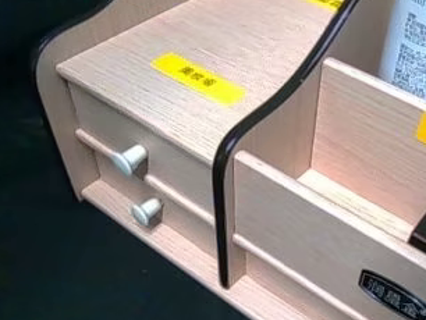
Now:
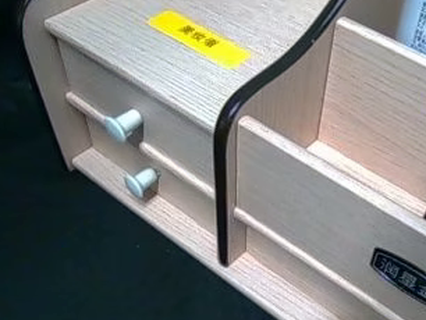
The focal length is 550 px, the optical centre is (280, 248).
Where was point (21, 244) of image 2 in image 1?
[34, 271]
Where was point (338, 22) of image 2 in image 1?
[325, 62]
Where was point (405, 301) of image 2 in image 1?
[392, 318]
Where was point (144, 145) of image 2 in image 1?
[148, 177]
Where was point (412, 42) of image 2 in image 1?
[393, 79]
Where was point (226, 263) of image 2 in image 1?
[227, 285]
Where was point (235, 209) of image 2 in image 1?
[234, 235]
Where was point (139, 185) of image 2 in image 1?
[145, 214]
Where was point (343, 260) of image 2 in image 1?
[333, 281]
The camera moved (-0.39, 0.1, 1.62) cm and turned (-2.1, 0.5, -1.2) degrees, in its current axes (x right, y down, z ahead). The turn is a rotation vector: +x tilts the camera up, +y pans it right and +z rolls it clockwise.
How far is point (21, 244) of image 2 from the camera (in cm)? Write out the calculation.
Same point in image 1: (34, 271)
Lens distortion: small
Without the rotation = (34, 271) rotated by (2.1, -0.5, 1.2) degrees = (28, 246)
Parallax in x = 28 − 21 = 7 px, too small to triangulate
Depth by eye ≈ 26.2 cm
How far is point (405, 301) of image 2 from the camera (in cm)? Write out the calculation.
Same point in image 1: (392, 318)
Lens distortion: small
Without the rotation = (392, 318) rotated by (2.1, -0.5, 1.2) degrees = (385, 300)
Parallax in x = 385 − 405 = -20 px
Pixels from centre = 385 − 280 = 105 px
Depth = (focal length × move right − pixels from centre × move ahead) / parallax = (550 × (-0.39) − 105 × 1.62) / (-20) = (-214.5 − 170.1) / (-20) = -384.6 / (-20) = 19.2 cm
